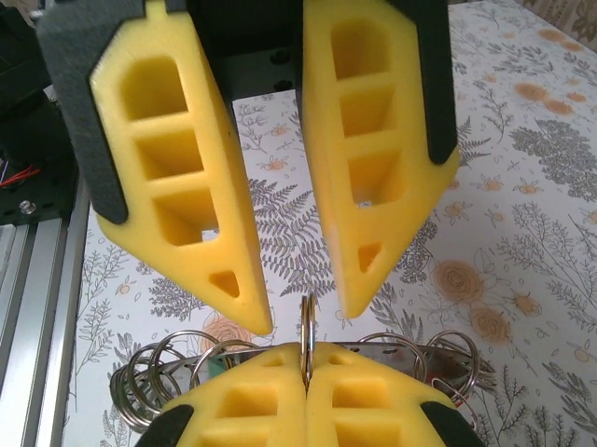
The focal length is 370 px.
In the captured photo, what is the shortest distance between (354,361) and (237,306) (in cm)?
2.8

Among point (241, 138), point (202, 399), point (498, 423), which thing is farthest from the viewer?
point (241, 138)

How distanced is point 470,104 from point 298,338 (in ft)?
1.211

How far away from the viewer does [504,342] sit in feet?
0.895

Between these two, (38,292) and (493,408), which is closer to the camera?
(493,408)

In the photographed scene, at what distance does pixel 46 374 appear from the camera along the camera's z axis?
26.3 cm

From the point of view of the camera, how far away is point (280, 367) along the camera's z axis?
7.6cm

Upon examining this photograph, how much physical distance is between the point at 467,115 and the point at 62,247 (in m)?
0.466

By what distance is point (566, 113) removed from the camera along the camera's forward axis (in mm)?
446

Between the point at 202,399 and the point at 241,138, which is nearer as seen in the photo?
the point at 202,399

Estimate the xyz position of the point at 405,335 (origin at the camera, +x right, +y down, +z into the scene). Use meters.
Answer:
(0.080, 0.086, 0.278)

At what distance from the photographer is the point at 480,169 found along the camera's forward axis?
1.271 feet

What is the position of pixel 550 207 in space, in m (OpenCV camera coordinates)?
(0.244, -0.016, 0.353)

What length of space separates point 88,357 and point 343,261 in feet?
0.899

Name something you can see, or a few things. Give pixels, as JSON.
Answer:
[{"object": "keyring", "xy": [306, 328]}]

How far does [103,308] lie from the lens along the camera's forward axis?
293 millimetres

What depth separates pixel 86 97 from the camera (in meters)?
0.065

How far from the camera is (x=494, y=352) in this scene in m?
0.268
